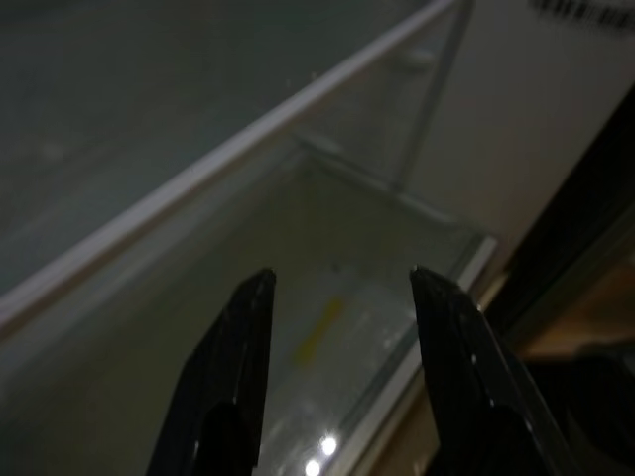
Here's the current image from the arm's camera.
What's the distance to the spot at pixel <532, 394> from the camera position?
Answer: Around 6.8 cm
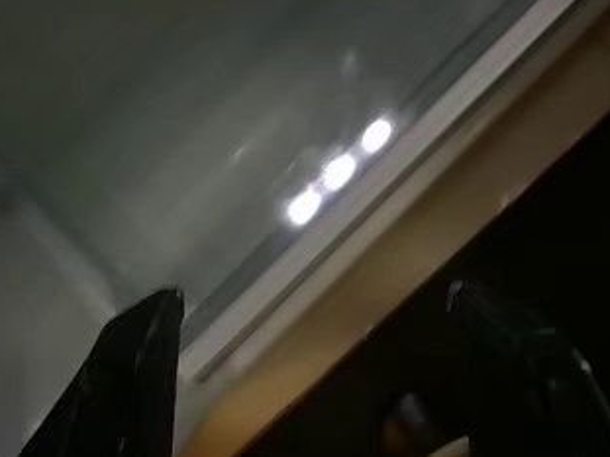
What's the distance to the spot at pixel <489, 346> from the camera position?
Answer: Around 9.3 cm
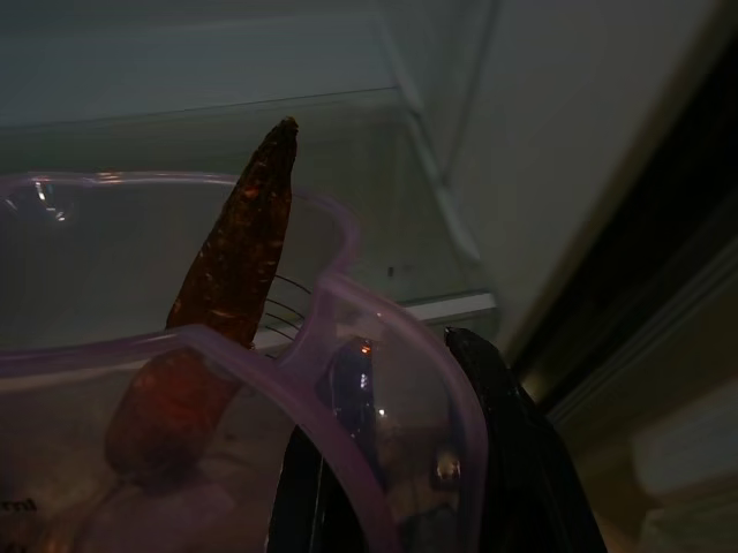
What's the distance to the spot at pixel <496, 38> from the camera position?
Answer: Around 25.0 cm
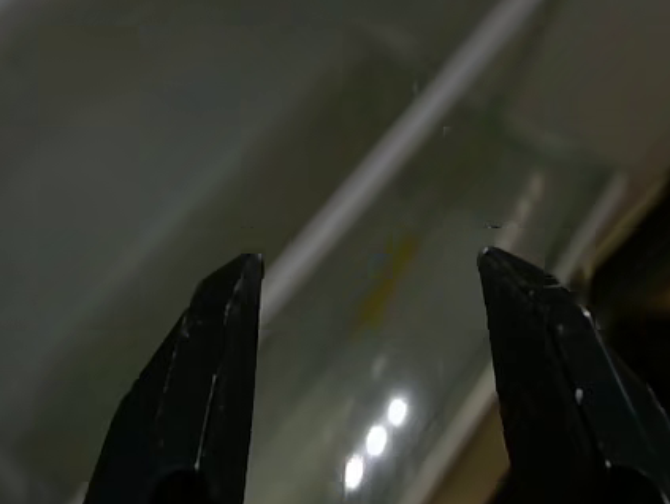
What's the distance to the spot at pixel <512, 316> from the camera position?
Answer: Around 9.5 cm
